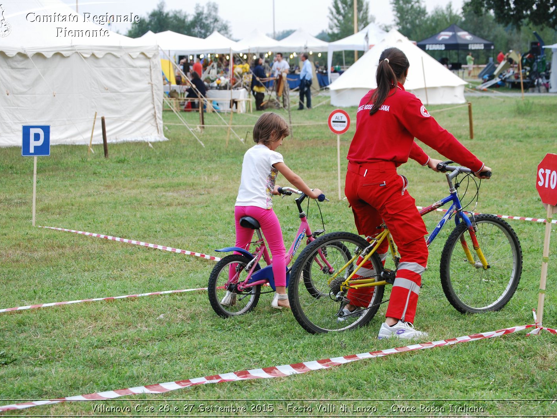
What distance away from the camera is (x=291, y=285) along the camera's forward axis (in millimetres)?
4339

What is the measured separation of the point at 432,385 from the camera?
3.73 meters

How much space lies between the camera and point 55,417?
3.38 m

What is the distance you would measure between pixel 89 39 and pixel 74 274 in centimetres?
1093

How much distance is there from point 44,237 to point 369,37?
32294mm

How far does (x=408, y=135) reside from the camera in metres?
4.35

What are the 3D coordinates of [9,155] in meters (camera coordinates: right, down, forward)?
(-5.96, -1.19, 13.73)

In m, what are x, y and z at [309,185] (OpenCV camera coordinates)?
(0.56, -0.41, 10.90)

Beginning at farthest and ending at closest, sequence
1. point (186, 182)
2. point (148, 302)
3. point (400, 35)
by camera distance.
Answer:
point (400, 35), point (186, 182), point (148, 302)

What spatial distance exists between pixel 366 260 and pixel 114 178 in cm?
822

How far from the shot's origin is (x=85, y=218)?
8.72 metres

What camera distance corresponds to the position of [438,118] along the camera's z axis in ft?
69.1

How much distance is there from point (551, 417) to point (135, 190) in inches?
333

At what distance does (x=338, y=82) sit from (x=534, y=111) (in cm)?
787

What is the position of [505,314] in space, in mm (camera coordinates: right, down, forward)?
(1822, 846, 4913)

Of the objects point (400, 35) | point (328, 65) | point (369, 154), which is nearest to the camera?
point (369, 154)

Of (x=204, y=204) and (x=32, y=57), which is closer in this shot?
(x=204, y=204)

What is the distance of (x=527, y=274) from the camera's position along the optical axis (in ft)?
19.5

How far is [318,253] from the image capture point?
457cm

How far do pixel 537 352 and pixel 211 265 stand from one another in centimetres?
338

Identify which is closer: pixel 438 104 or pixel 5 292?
pixel 5 292

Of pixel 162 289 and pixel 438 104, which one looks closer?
pixel 162 289

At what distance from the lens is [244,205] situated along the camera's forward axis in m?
4.77
